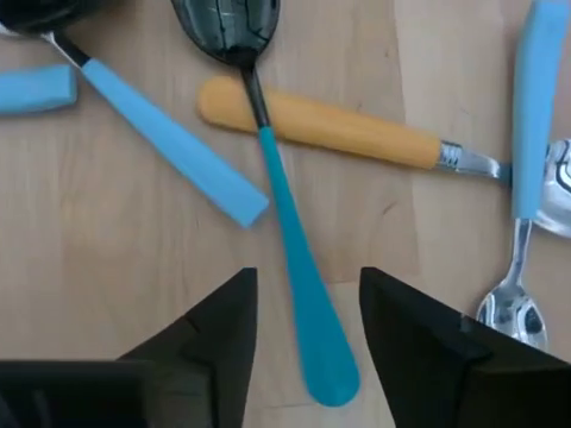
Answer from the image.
A string stretched from the surface at [220, 104] to the surface at [52, 282] would measure nine centimetres.
The surface at [243, 253] has a depth from the camera of fifteen centimetres.
The distance from the camera to the surface at [490, 277] is sixteen centimetres.
The surface at [171, 131] appears at a camera distance of fourteen centimetres.
